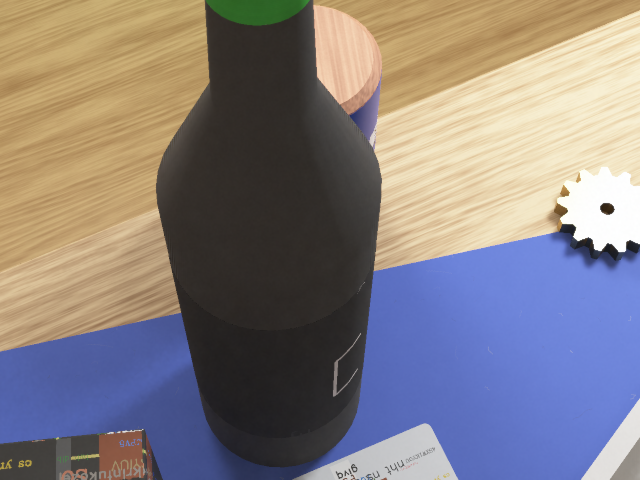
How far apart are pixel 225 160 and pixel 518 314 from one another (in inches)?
10.49

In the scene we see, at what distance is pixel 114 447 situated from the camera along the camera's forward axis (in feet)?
1.14

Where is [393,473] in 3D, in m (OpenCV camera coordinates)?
(0.034, 0.108, 0.521)

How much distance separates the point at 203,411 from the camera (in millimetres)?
536

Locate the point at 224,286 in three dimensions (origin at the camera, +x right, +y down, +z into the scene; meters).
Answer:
(-0.031, 0.015, 0.369)

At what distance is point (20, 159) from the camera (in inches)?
56.22

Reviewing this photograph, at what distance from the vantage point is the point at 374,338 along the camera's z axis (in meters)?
0.56

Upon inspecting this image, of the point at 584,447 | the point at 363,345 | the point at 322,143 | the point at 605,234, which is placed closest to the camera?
the point at 322,143

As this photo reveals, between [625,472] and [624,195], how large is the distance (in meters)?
0.15

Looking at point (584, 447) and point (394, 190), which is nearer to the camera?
point (584, 447)

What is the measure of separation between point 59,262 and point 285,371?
196 mm

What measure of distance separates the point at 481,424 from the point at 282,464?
0.10 metres

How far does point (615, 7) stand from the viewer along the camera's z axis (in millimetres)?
1561

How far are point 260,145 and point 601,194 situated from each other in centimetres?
30.5

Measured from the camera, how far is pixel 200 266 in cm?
36.5

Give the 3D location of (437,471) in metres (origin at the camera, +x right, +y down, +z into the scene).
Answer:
(0.054, 0.107, 0.521)

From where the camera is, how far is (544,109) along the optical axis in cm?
62.5

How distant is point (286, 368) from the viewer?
42.2cm

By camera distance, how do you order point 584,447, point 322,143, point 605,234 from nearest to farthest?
point 322,143
point 584,447
point 605,234

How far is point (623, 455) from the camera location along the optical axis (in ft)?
1.47

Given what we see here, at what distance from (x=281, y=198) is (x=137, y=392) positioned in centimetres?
22.9

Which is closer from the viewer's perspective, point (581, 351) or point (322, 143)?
point (322, 143)
